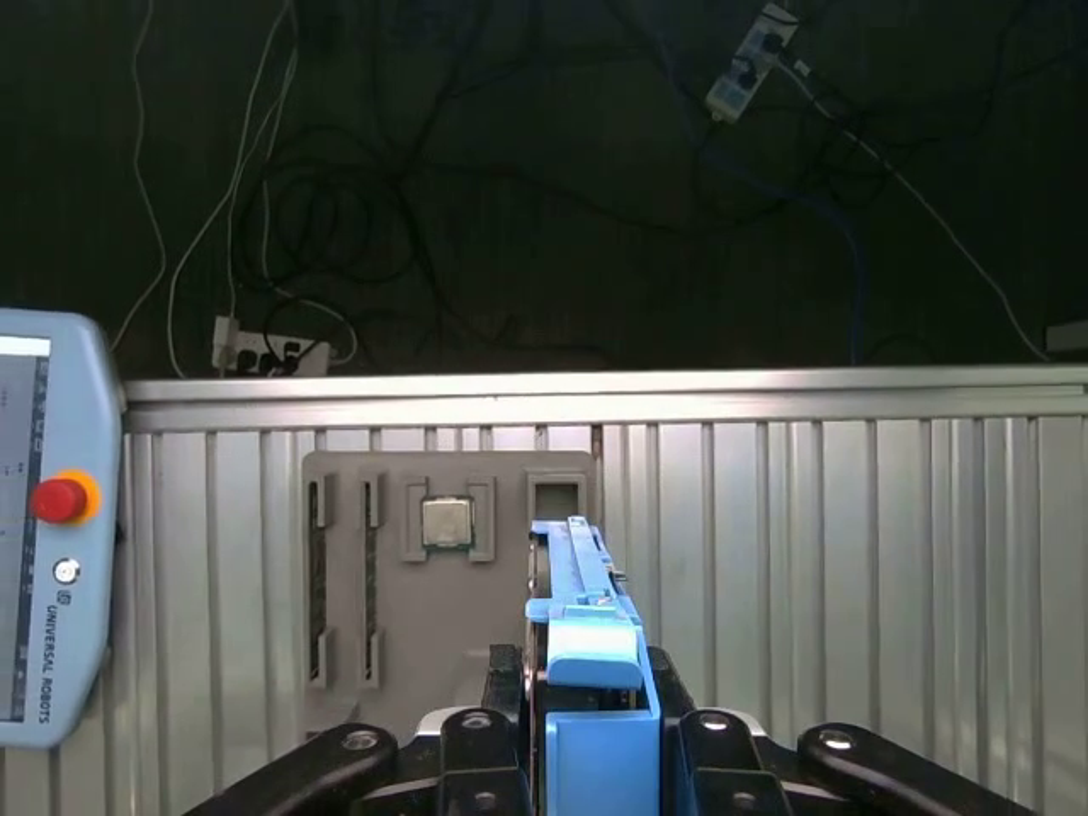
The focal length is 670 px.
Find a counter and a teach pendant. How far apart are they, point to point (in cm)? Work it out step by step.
Counter: pixel (850, 580), depth ≈ 48.3 cm
Teach pendant: pixel (51, 529), depth ≈ 44.5 cm
Difference across the image ≈ 55.2 cm
Depth difference = 48.3 − 44.5 = 3.8 cm
Total distance = √(difference across the image² + depth difference²) = √(55.2² + 3.8²) = 55.3 cm
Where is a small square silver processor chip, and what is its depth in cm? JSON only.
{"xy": [446, 522], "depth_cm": 46.0}
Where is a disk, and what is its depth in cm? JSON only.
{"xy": [577, 587], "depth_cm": 16.9}
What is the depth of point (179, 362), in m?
1.306
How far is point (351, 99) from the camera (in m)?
1.300
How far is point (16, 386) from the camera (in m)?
0.445
